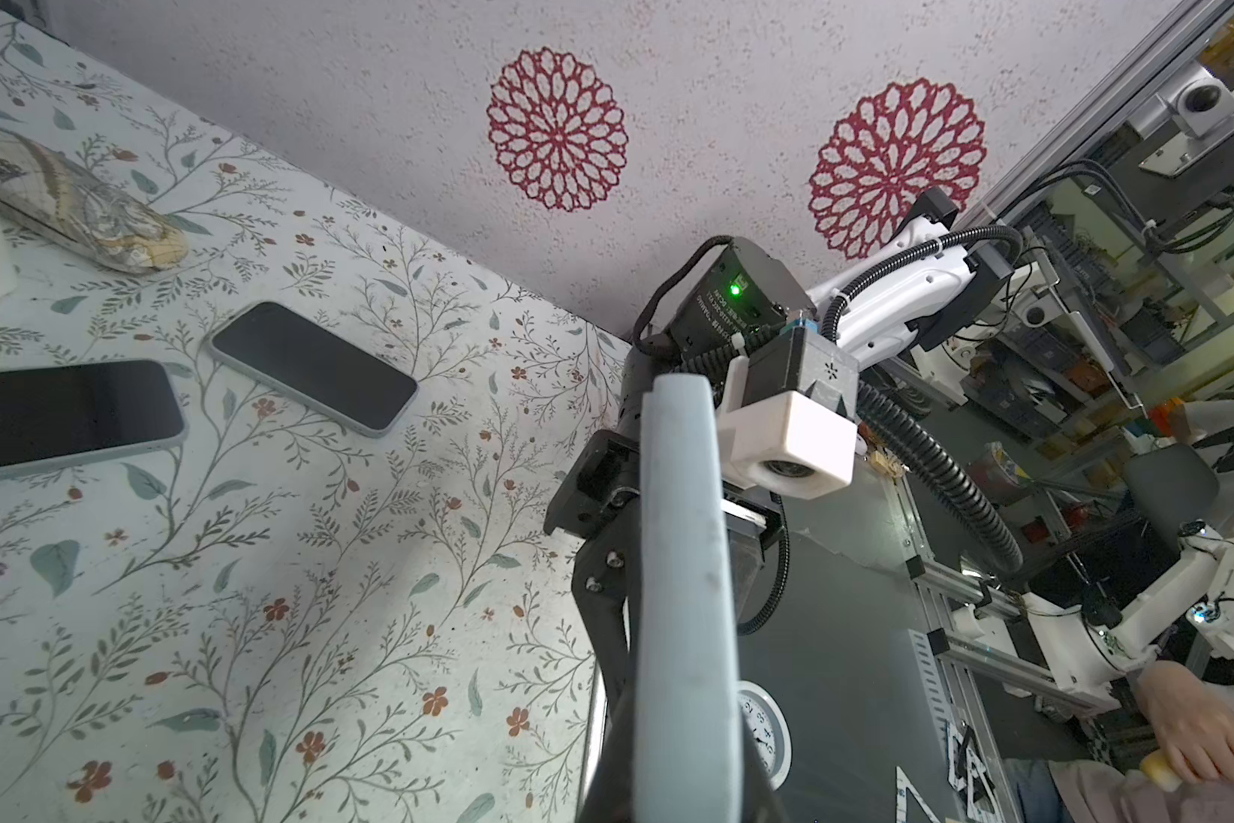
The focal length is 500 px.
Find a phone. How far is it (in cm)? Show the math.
Position in the image: (272, 345)
Endpoints: (296, 398), (330, 331)
Span in the image = √((330 − 296)² + (398 − 331)²) = 75 px
Actual span ≈ 6.9 cm
Distance from the camera = focal length × actual span / span in the image = 500 × 6.9 / 75 = 46.0 cm
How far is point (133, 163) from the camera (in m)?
0.471
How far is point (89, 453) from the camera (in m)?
0.333
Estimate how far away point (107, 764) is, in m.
0.269
